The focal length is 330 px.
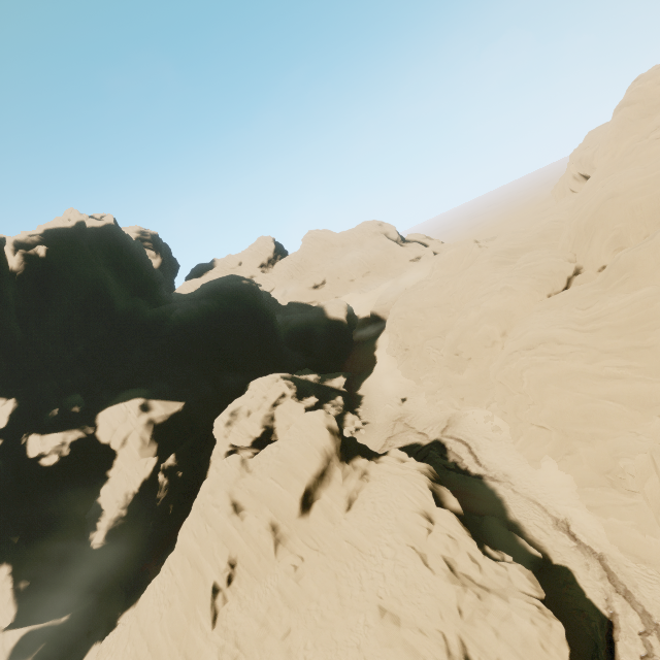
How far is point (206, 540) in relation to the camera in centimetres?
2155

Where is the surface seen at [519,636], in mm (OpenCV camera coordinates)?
(8463, 13720, 14758)

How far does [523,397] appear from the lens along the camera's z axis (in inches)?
1110

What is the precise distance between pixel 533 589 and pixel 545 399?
41.4ft

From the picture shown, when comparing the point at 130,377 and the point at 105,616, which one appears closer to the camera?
the point at 105,616

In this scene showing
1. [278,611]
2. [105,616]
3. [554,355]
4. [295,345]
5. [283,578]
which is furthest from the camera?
[295,345]

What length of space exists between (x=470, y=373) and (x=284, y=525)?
1052 inches

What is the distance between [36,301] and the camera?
4028 cm

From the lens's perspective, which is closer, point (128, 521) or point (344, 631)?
point (344, 631)

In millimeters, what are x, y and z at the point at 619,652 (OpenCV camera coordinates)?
(14052, 15656, 16031)

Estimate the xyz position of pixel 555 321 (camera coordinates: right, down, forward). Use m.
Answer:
(17.98, -0.70, 26.33)

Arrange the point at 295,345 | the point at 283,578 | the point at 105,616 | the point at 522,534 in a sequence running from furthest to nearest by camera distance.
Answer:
the point at 295,345
the point at 105,616
the point at 522,534
the point at 283,578

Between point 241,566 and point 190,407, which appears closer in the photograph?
point 241,566

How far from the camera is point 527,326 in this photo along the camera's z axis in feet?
92.5

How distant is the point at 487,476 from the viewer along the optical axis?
2909 cm

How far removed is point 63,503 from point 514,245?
60808 millimetres

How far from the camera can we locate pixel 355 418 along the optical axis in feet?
152

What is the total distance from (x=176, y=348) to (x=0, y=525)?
28051mm

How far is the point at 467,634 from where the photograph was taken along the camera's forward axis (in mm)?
14812

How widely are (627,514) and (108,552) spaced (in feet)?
152

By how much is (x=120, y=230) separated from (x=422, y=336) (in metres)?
59.2

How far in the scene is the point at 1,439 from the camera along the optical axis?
36.9 metres

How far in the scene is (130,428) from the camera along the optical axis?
40562mm
